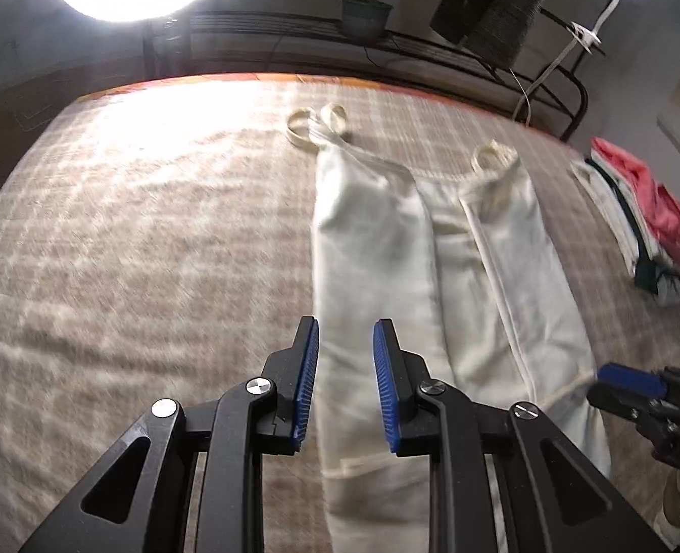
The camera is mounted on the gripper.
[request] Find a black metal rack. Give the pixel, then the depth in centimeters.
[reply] (x=394, y=40), 76.0cm
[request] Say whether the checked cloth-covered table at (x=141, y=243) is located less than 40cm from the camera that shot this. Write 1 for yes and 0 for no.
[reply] 1
